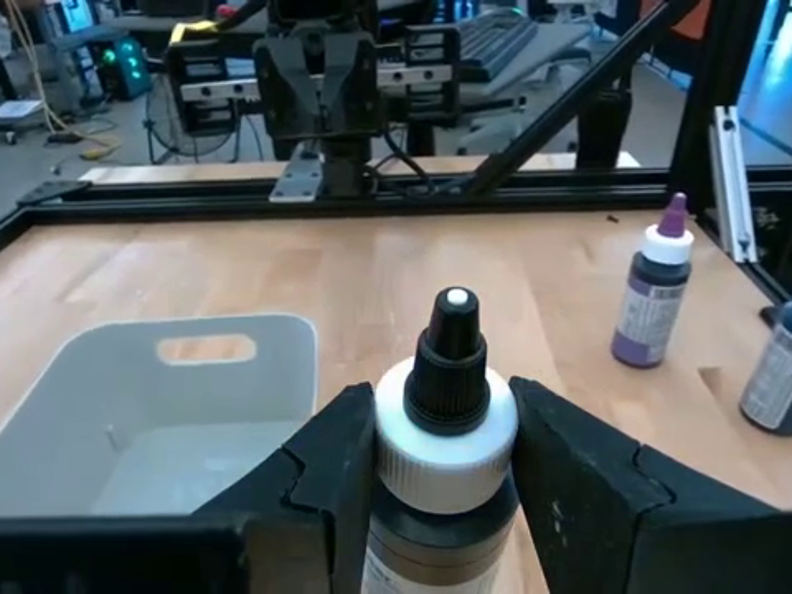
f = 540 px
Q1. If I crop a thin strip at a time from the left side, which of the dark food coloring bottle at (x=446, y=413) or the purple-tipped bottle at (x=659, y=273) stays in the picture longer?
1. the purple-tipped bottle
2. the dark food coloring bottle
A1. 1.

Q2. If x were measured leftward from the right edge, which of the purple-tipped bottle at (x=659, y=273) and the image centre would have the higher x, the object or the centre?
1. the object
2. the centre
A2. 2.

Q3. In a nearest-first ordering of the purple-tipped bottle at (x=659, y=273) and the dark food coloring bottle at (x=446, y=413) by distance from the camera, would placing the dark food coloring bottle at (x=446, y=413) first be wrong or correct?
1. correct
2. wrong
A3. 1.

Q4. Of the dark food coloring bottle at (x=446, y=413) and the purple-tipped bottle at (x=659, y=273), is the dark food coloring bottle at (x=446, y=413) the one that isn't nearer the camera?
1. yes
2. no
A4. 2.

